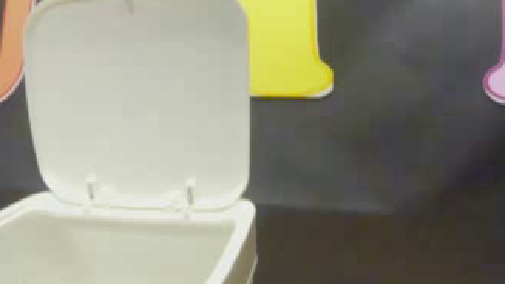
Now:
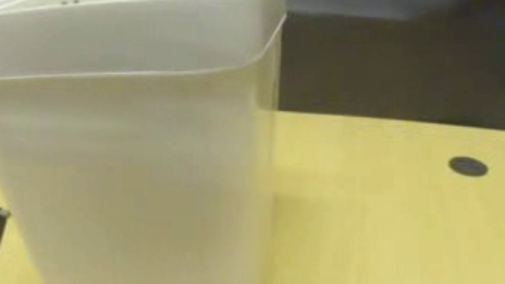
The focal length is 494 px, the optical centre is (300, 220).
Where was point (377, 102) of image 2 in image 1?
out of view
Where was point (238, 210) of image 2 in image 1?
out of view
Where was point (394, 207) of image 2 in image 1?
out of view
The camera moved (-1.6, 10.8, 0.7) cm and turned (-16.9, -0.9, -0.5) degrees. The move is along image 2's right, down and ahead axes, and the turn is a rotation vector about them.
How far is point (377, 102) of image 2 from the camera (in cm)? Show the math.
Match in image 1: out of view, so can't triangulate
Depth by eye ≈ 75.6 cm
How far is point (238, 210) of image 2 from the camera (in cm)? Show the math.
Match in image 1: out of view, so can't triangulate
Depth by eye ≈ 31.9 cm
